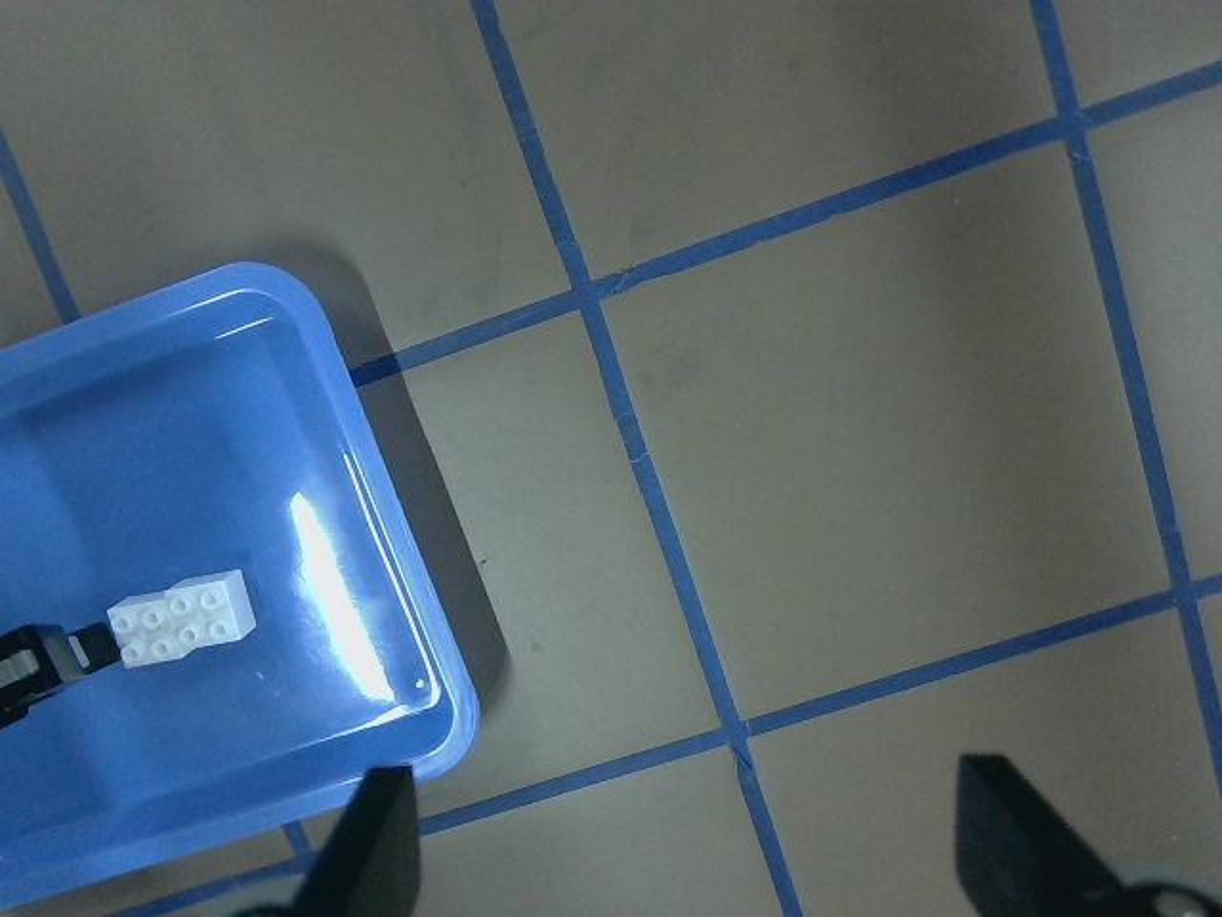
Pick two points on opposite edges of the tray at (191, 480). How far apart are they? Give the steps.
Physical size ≈ 26.7 cm
Edges: (85, 319), (249, 834)
Size in pixels = √((249 − 85)² + (834 − 319)²) = 540 px
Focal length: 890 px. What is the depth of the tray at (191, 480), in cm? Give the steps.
Depth = focal length × physical size / size in pixels = 890 × 26.7 / 540 = 44.0 cm
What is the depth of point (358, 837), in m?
0.121
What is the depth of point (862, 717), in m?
0.465
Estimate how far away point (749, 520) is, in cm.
44.8
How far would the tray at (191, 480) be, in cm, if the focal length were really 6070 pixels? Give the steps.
Depth = focal length × physical size / size in pixels = 6070 × 26.7 / 540 = 300.1 cm
